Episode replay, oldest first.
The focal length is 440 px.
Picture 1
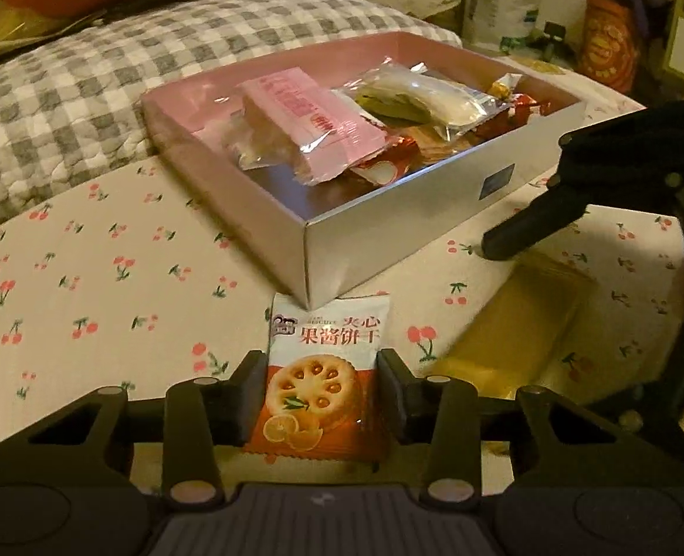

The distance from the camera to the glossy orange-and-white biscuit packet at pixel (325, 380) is 5.9 inches.
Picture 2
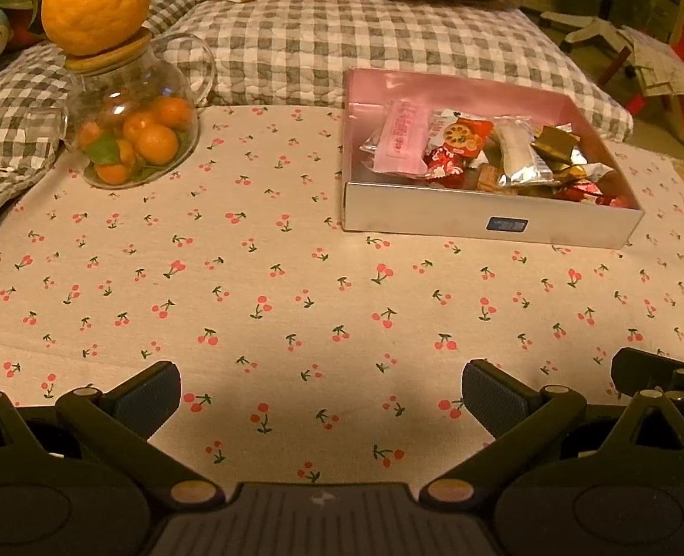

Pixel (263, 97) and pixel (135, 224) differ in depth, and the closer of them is pixel (135, 224).
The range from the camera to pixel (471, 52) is 16.8 inches.
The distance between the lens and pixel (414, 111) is 13.2 inches.
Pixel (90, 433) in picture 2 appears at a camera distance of 2.8 inches.
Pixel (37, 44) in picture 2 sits 18.9 inches from the camera.
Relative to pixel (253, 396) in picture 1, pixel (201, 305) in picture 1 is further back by 2.9 inches.
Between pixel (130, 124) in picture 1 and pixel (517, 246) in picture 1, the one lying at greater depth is pixel (130, 124) in picture 1.
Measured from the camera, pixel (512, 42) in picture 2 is 17.3 inches away.
